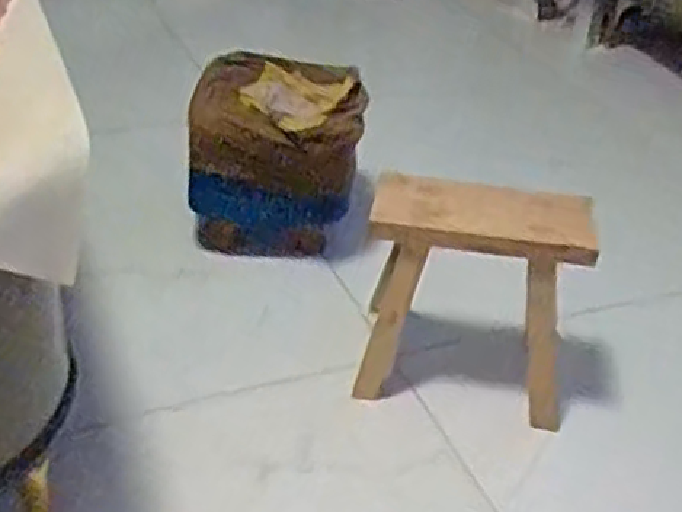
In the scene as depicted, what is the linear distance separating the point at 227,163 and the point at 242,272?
161mm

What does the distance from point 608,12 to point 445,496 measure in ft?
4.30

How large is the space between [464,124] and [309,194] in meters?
1.00

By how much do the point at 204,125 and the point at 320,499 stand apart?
552mm

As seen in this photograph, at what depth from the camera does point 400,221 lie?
1125 millimetres

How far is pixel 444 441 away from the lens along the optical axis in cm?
117.9

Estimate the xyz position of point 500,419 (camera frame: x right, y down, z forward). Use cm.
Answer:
(20.4, 20.9, 119.1)

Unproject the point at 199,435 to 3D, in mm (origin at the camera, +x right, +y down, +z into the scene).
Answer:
(-176, 224, 1147)

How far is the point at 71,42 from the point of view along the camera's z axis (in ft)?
7.32

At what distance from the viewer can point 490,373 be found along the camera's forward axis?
1204 millimetres

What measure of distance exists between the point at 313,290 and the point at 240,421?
24.6cm

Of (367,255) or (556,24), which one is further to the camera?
(556,24)

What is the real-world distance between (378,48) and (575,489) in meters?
1.43

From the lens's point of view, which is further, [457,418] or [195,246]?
[195,246]

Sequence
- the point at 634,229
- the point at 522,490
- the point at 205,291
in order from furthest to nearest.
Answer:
1. the point at 634,229
2. the point at 205,291
3. the point at 522,490

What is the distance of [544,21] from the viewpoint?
2158 mm

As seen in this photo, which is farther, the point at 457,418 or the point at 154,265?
the point at 154,265

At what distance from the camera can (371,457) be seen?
45.47 inches

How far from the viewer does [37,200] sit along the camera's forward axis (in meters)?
0.78

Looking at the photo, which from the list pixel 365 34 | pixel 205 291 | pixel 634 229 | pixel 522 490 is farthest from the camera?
pixel 365 34

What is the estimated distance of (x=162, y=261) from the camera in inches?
52.94

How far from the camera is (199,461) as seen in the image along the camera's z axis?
111.2 centimetres

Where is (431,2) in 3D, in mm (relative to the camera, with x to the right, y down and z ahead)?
(221, -623, 2283)
